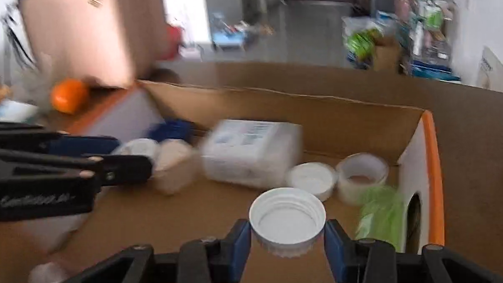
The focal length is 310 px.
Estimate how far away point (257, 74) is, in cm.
48.2
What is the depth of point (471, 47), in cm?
127.0
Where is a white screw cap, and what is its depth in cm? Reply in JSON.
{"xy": [287, 222], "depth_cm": 13.4}
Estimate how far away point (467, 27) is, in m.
1.322
